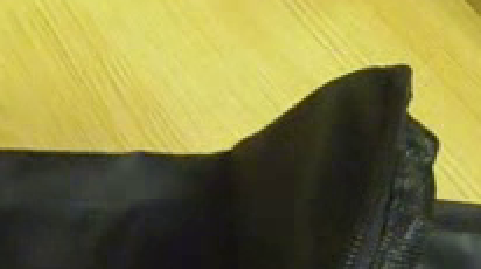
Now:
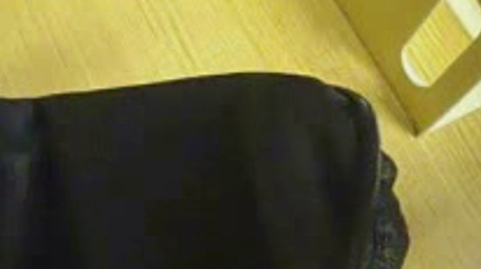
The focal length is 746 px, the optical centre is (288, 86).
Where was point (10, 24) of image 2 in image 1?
[223, 80]
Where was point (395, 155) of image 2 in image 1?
out of view
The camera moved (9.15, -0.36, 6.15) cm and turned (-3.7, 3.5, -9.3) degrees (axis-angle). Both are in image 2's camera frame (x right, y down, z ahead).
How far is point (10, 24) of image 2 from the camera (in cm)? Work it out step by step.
In image 1: (223, 80)
Lens distortion: too large to triangulate
Estimated depth: about 40.1 cm
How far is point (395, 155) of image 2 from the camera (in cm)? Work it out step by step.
In image 1: out of view, so can't triangulate
Estimated depth: about 42.0 cm
